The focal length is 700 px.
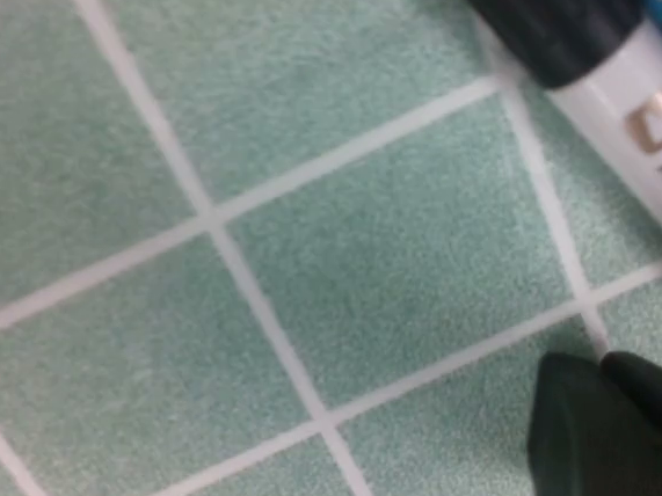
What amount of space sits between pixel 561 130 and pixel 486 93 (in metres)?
0.01

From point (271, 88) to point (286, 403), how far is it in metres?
0.05

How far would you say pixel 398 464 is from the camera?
0.12 meters

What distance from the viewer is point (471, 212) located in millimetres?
109

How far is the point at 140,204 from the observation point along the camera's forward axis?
0.10 metres

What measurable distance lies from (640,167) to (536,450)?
4.8 cm

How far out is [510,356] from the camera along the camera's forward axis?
0.385 ft

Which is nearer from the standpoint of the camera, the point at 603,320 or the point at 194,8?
the point at 194,8

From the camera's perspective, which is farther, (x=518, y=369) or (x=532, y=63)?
(x=518, y=369)

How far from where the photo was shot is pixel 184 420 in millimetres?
115

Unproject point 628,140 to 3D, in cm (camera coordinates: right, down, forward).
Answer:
(4.0, -1.5, 9.6)

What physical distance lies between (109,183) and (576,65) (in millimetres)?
66

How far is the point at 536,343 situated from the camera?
0.12m

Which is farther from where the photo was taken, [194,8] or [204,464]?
[204,464]

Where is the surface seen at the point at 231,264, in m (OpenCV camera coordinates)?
(-0.015, 0.003, 0.108)

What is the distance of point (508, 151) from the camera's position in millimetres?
107

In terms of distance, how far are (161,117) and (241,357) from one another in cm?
3.9

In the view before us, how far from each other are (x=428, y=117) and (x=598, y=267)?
3.8cm

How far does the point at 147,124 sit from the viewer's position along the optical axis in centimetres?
10.0

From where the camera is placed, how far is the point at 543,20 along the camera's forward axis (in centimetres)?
9.0

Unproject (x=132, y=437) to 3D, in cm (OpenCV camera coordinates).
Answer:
(-3.2, 3.1, 11.5)
